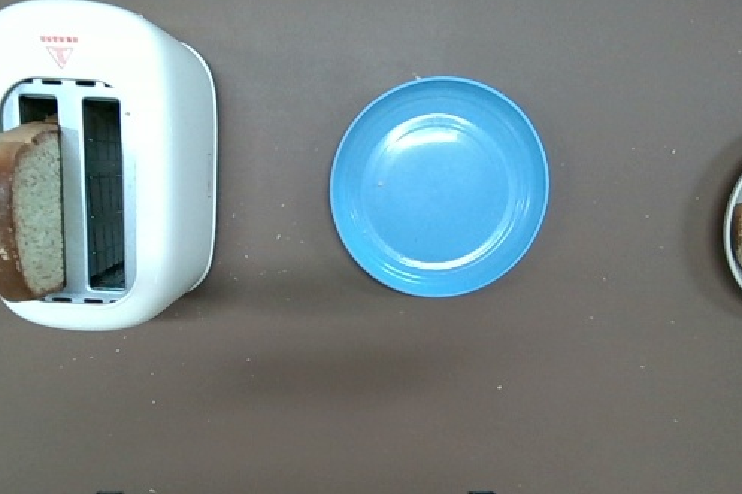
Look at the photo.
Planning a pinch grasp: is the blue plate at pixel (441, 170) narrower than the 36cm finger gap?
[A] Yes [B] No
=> [A]
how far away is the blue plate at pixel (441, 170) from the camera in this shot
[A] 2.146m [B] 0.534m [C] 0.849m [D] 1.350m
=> [B]
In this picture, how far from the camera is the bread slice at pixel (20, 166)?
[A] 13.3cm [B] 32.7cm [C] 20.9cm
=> [B]
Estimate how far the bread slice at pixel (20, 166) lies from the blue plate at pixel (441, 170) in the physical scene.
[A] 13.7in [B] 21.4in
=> [A]
